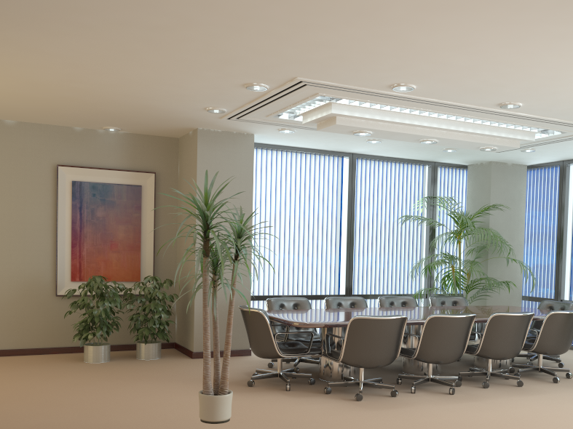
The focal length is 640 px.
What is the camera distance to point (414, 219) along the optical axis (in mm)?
10156

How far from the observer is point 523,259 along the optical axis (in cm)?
1090

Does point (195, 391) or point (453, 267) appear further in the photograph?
point (453, 267)

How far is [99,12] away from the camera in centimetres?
453

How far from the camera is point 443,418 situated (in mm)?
5561

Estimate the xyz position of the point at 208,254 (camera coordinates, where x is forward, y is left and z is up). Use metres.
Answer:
(4.67, 0.56, -0.29)

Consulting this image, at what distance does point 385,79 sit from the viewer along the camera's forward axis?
19.4 feet

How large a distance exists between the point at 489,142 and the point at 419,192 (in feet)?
9.94

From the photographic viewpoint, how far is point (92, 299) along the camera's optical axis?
8.41m

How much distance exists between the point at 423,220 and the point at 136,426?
20.5ft

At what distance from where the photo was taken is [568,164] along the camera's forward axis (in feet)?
33.8

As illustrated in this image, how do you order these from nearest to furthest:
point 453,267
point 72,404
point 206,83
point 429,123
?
point 72,404, point 206,83, point 429,123, point 453,267

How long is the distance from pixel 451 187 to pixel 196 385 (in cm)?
638

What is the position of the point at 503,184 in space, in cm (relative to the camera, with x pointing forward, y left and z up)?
(1075, -366, 51)

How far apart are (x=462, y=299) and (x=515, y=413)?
363 cm

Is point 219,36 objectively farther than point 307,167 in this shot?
No

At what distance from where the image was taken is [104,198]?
8951 millimetres

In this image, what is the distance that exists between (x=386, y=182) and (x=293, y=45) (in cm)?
596

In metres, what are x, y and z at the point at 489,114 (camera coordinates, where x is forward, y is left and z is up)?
(7.11, -2.24, 1.10)

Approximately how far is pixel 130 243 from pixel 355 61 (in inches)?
192

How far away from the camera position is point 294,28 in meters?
4.68

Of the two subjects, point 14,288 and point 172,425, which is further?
point 14,288

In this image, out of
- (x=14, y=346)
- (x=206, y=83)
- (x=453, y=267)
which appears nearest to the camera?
(x=206, y=83)
